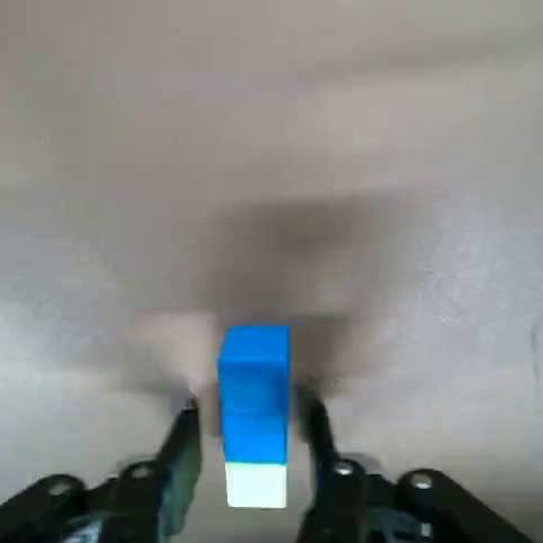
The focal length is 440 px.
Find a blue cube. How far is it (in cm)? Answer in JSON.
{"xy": [252, 378], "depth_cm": 12.1}
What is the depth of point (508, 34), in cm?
10.8
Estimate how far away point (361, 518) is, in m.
0.081
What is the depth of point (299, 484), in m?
0.163
